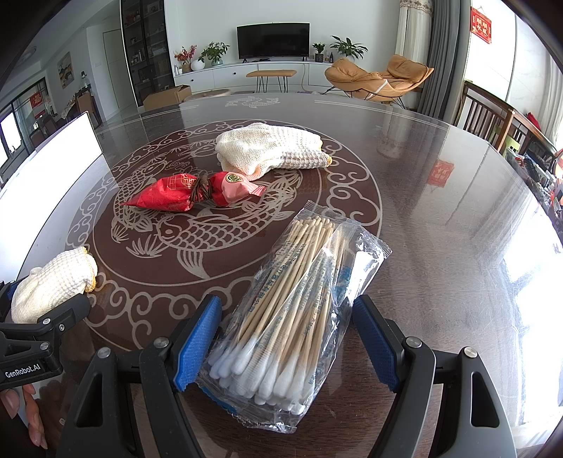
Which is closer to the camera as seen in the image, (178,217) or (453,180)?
(178,217)

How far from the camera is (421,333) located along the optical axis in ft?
0.353

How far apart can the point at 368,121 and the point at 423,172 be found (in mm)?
152

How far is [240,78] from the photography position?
2063mm

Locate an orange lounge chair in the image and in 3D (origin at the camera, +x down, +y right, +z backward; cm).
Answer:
[380, 79], at (-114.8, 67.7, -110.3)

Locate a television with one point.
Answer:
(272, 42)

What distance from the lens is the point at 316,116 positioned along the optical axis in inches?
12.07

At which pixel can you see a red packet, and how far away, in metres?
[189, 195], 0.157 metres

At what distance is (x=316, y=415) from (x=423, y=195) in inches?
8.39

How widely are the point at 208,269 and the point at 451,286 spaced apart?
0.584 ft

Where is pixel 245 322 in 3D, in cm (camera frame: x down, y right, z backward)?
(3.6, -1.8, -9.2)

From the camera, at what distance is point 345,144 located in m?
0.245

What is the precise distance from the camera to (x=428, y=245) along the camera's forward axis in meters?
0.149

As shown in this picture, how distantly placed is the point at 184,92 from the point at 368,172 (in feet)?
9.570

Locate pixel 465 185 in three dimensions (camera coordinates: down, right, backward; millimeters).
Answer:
(-74, 240, -207)

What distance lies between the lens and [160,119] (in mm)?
357

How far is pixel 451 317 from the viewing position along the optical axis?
0.363 feet

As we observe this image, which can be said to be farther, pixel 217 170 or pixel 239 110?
pixel 239 110

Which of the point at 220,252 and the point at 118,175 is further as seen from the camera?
the point at 118,175

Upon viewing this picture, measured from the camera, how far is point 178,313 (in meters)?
0.118
